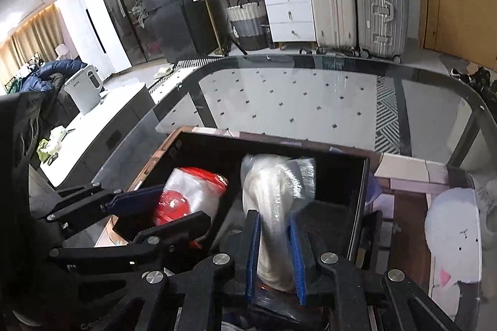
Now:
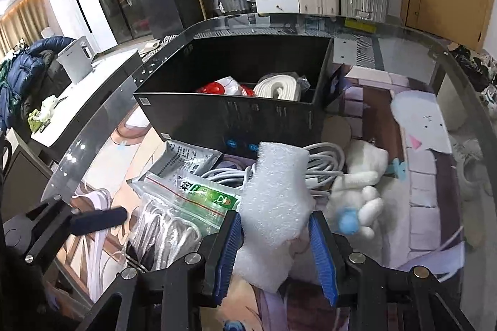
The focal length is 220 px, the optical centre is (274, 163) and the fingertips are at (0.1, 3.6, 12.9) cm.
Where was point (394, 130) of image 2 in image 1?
[423, 263]
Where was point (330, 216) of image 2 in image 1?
out of view
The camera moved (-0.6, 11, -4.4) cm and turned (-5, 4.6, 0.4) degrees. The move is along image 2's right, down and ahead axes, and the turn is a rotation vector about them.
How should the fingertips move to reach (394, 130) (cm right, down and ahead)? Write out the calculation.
In image 1: (423, 263)
Lens distortion: too large to triangulate
Depth ≈ 20.7 cm
Right of the camera ≈ 12.7 cm
Down from the camera ≈ -3.5 cm
Offset = (right, down, depth) − fingertips = (12.7, -3.5, 20.7) − (0.1, 3.6, 12.9) = (12.6, -7.1, 7.8) cm
Would the fingertips close on that exact spot? no
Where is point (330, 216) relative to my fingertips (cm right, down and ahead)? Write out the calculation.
In image 1: out of view, so can't triangulate
Depth ≈ 14.8 cm
Right of the camera ≈ 3.9 cm
Down from the camera ≈ 3.7 cm
Offset = (right, down, depth) − fingertips = (3.9, 3.7, 14.8) − (0.1, 3.6, 12.9) = (3.8, 0.1, 1.9) cm
Would the fingertips close on that exact spot? no
